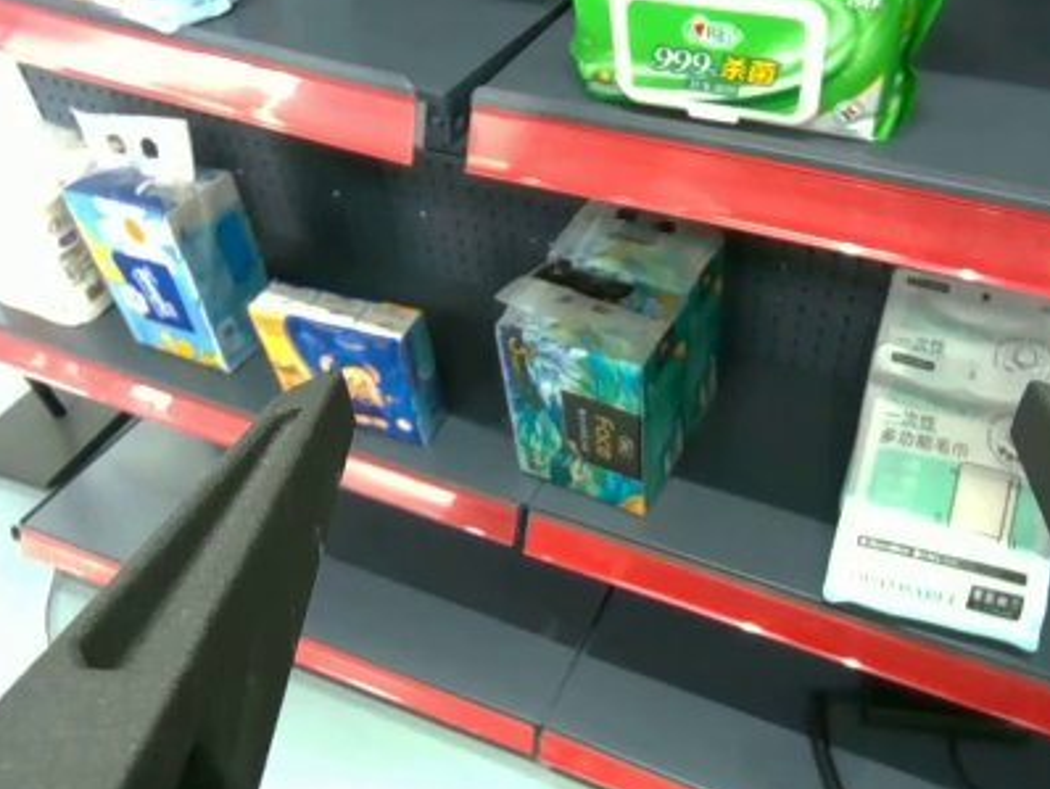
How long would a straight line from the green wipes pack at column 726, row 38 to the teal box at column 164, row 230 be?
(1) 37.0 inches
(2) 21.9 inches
2
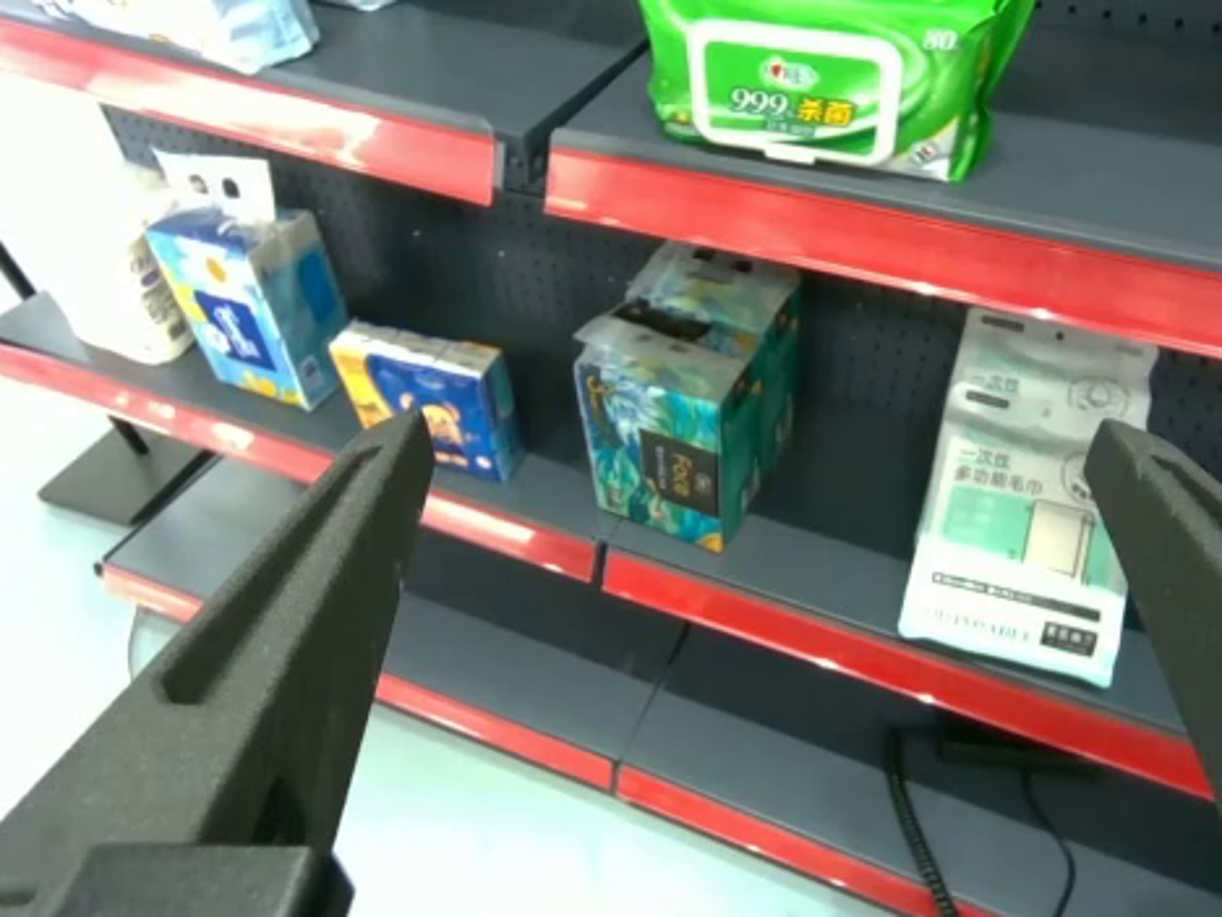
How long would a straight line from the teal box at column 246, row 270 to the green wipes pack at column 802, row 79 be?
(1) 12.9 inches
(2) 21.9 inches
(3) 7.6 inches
2
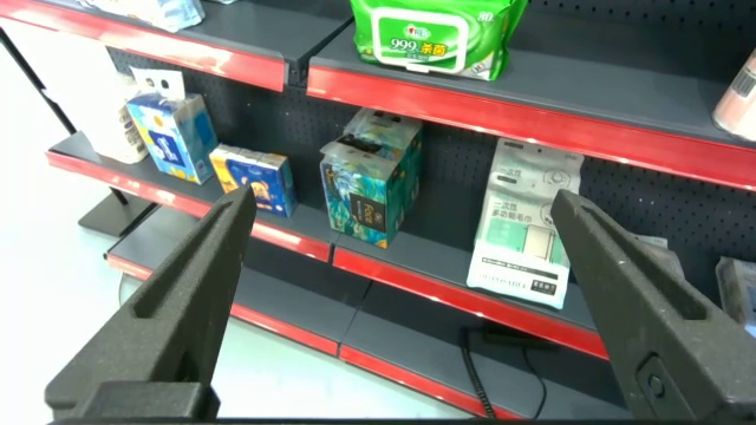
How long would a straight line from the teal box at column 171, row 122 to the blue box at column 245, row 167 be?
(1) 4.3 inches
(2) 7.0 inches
2
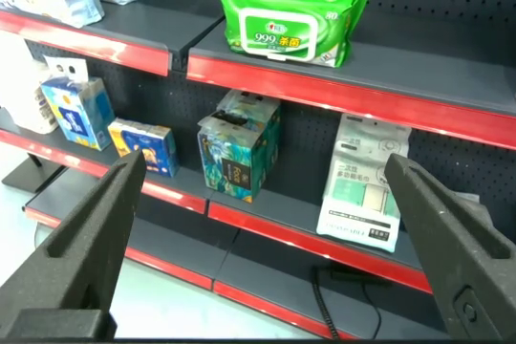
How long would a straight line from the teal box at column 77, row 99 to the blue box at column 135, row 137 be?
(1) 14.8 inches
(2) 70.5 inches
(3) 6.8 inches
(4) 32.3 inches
3
